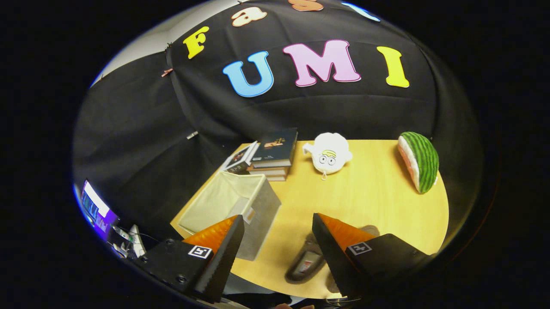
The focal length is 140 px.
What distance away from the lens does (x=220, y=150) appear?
1189mm

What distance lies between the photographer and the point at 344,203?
390 millimetres

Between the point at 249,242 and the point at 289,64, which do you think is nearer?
the point at 249,242

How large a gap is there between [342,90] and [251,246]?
84.3cm

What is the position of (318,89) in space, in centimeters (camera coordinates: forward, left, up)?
(64.1, -21.0, 43.0)

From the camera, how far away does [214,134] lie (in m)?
1.080

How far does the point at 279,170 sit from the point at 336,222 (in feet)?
1.401

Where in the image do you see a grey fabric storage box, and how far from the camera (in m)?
(253, 206), 0.320 m

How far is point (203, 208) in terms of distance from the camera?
1.288 ft

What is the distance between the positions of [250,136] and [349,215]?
0.857 m

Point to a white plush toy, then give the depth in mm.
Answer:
(328, 155), 483 mm

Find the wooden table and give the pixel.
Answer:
(369,193)

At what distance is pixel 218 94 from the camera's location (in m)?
0.835

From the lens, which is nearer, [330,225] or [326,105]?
[330,225]

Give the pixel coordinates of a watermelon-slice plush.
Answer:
(419, 161)

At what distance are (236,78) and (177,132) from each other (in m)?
0.715

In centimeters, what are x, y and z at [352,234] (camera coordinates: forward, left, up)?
(8.6, -5.9, -6.9)

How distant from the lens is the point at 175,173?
92.7 centimetres

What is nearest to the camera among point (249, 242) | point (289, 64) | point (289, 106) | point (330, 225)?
point (330, 225)

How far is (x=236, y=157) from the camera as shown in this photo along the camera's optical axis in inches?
27.29

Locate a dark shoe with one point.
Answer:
[306, 262]

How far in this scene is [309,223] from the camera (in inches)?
14.77
